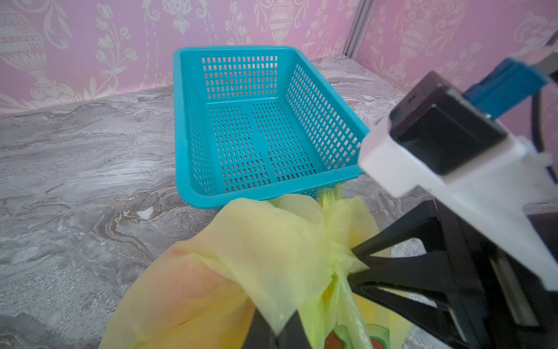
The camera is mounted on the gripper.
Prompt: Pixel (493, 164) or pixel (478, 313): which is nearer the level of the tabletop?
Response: It's pixel (478, 313).

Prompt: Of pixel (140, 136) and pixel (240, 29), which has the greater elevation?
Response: It's pixel (240, 29).

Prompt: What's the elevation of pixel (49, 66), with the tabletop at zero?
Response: It's 58 mm up.

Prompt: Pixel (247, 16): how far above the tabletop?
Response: It's 117 mm up.

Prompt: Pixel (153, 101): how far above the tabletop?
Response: Its height is 0 mm.

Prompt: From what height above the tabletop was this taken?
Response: The camera is at 276 mm.

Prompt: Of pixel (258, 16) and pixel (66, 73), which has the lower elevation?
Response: Pixel (66, 73) is lower.

